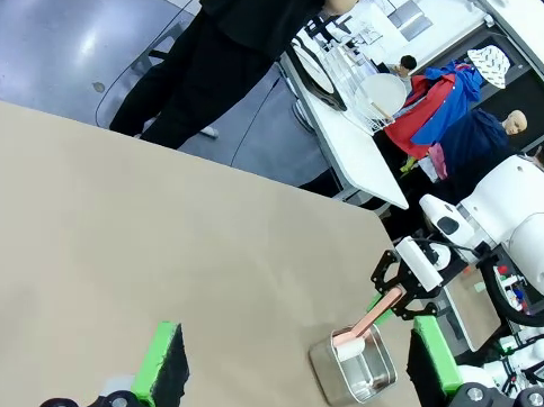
how far away is point 145,51 from the pan located at 366,376 225.7 cm
how far away is point 400,353 from point 58,91 183.3 cm
how far away is point 97,180 from point 369,268 70.5 cm
how far away is point 329,154 from point 226,11 59.0 cm
Give me the depth of the pan located at 366,376. 70.6 cm
What depth would a depth sensor at the camera report for point 58,91? 175.3 cm
Point 145,51 — depth? 231.8 cm
Say whether point 97,180 is located less than 20 cm from the camera that shot this. no
